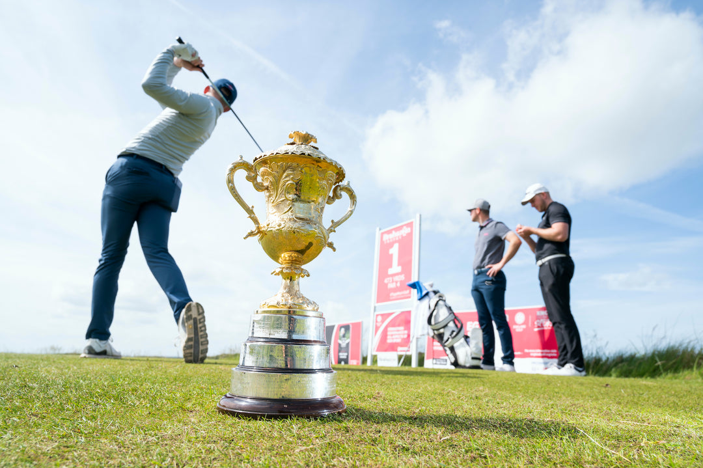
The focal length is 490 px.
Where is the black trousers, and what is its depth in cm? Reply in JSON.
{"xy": [562, 308], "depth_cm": 385.3}
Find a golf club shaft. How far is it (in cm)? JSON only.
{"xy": [223, 99], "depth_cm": 350.6}
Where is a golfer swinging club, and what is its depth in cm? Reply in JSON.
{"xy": [154, 198], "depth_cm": 314.8}
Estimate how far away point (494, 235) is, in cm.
468.9
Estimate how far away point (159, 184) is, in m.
3.150
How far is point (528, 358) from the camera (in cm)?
523.5
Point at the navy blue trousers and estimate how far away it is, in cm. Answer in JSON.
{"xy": [151, 222], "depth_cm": 312.4}
